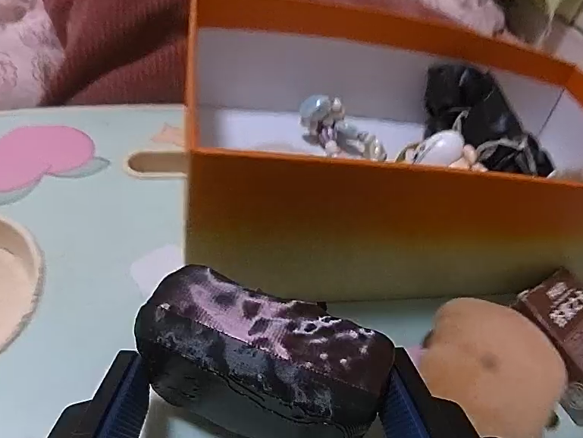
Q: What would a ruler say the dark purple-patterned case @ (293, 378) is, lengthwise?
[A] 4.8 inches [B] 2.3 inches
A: [B] 2.3 inches
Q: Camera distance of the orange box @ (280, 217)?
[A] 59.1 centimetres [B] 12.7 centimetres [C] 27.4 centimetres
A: [B] 12.7 centimetres
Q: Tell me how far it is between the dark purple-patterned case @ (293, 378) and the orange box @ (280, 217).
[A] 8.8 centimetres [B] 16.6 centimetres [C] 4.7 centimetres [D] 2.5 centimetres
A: [C] 4.7 centimetres
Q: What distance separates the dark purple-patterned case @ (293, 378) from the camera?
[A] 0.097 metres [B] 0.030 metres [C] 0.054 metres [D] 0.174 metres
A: [A] 0.097 metres
